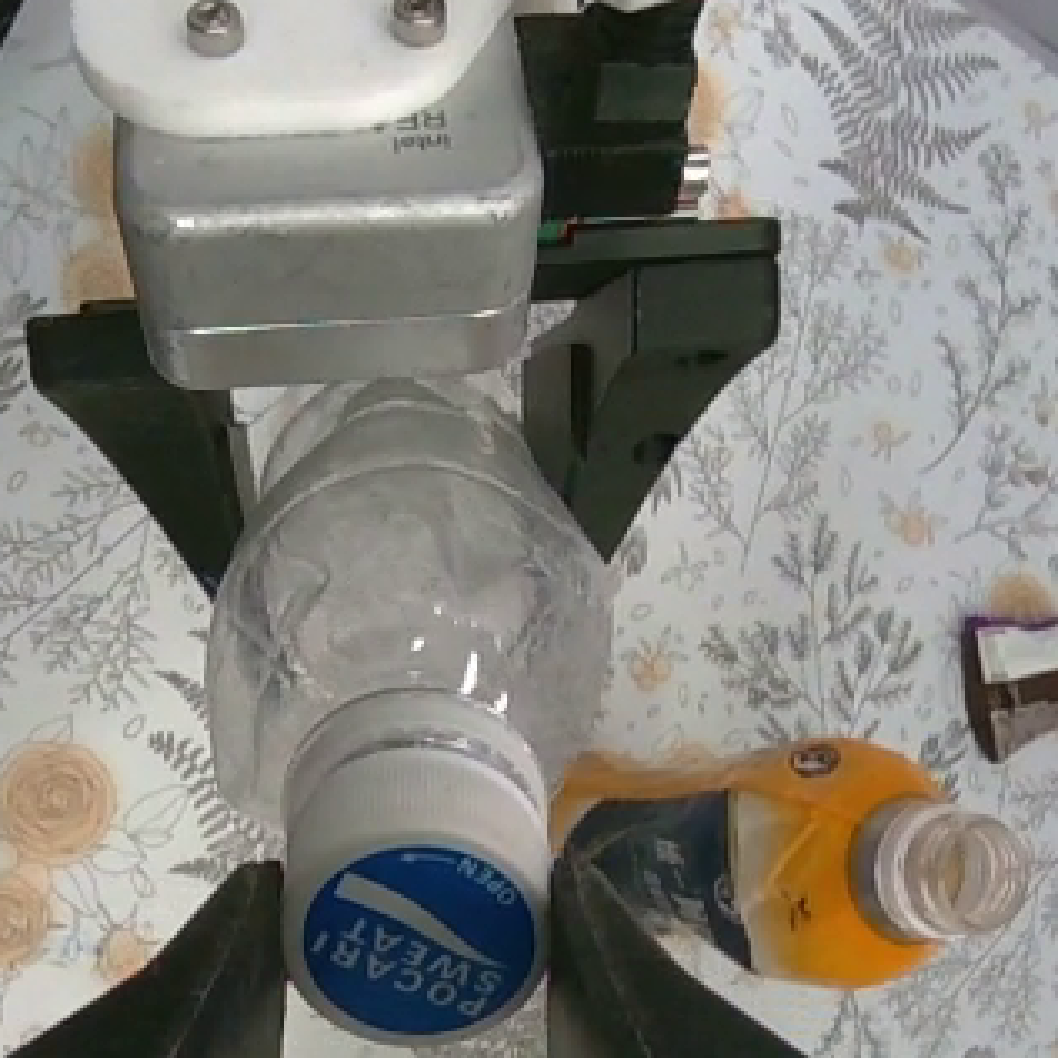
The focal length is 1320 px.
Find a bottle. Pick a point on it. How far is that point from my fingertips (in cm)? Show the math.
Where the fingertips would meet: at (419, 894), depth ≈ 14.9 cm
Bottle: at (412, 602), depth ≈ 17.0 cm
Forward = object depth - fingertip depth = 17.0 - 14.9 = 2.1 cm
Right of the fingertips ≈ -0.1 cm
Down from the fingertips ≈ -3.5 cm
Distance = √(forward² + right² + down²) = √(2.1² + (-0.1)² + (-3.5)²) = 4.1 cm
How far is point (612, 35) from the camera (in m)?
0.128
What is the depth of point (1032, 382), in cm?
57.8
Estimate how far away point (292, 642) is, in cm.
17.3
